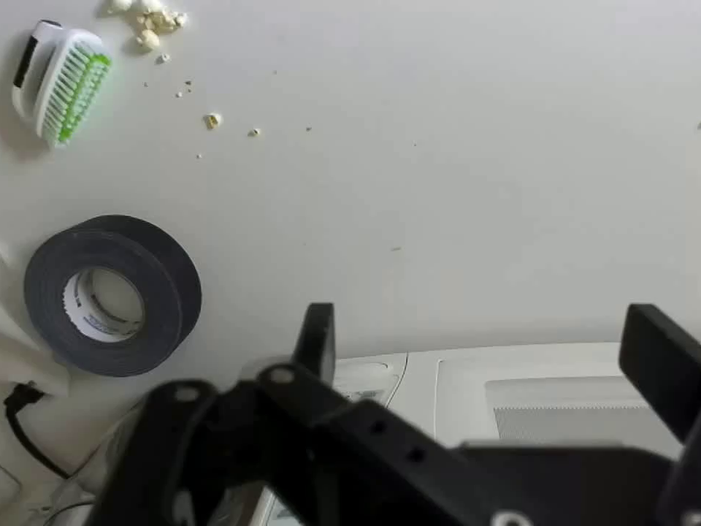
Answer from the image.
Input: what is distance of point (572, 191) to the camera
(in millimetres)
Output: Roughly 472 millimetres
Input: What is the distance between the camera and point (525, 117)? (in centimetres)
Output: Roughly 45.7 centimetres
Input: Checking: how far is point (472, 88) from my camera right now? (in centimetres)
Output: Roughly 45.5 centimetres
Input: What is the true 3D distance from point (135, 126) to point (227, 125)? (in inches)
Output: Roughly 3.4 inches
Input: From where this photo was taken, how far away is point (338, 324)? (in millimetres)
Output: Roughly 545 millimetres
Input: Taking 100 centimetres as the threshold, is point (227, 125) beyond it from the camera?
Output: No
